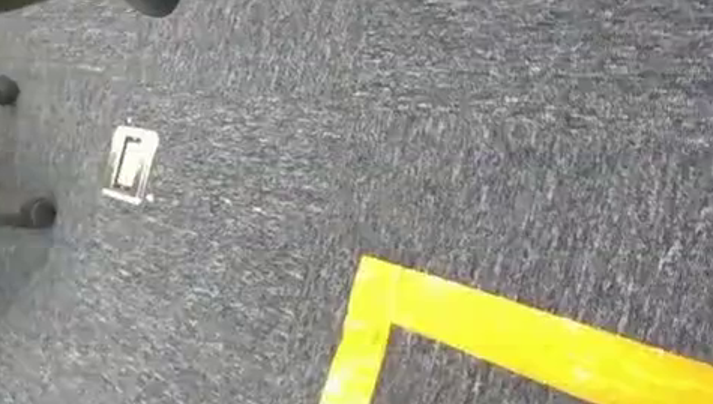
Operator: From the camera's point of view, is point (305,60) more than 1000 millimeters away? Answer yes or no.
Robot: no
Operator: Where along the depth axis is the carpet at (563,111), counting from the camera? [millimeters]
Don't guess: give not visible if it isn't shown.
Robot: approx. 586 millimeters
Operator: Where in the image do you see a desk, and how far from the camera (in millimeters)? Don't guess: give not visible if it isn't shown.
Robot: not visible
